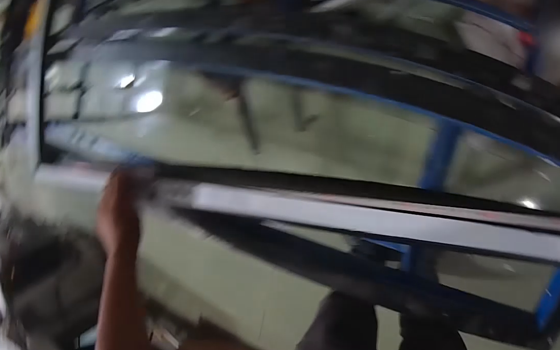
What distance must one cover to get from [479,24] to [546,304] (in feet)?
3.113

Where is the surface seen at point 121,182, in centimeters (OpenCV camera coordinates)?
(-27.5, 0.3, 49.8)

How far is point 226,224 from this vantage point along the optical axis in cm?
60.1

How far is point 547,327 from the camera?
1.092ft

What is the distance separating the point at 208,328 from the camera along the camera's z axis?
172.8 cm

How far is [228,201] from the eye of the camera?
0.451 m

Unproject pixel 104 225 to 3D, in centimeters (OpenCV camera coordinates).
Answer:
(-31.4, 7.3, 49.4)

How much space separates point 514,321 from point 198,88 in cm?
145.7

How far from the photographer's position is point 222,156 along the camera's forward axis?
1344mm

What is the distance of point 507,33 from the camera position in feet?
2.551

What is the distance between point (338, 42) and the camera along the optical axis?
0.399 meters

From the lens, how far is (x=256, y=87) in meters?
1.277

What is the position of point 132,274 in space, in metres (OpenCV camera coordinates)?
(-0.243, 0.145, 0.449)

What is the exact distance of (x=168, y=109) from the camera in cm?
182.5

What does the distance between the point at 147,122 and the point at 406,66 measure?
213.3cm
